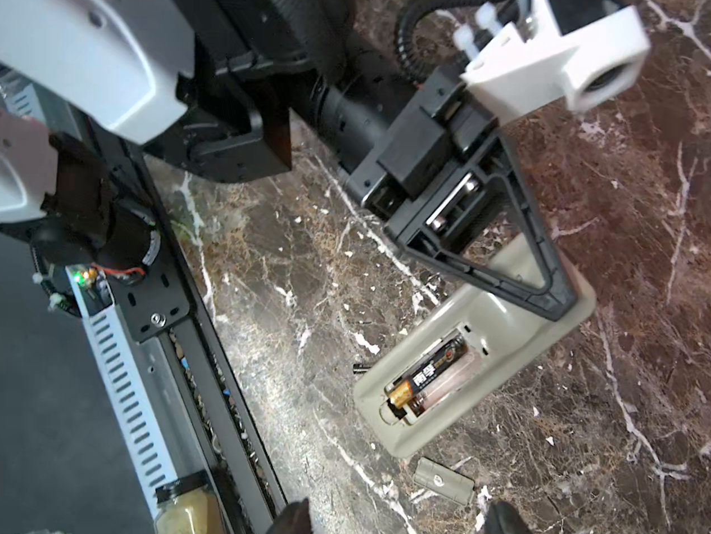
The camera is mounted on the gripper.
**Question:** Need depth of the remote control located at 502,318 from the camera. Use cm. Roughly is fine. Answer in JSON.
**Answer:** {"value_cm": 18}

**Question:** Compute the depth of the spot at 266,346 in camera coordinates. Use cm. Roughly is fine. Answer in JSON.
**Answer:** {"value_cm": 41}

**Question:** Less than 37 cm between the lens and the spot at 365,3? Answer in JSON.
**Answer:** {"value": false}

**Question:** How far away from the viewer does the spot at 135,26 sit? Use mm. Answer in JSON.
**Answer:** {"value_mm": 190}

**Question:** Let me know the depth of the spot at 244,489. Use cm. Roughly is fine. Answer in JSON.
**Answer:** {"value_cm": 37}

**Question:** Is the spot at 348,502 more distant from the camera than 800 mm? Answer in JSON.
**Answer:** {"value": false}

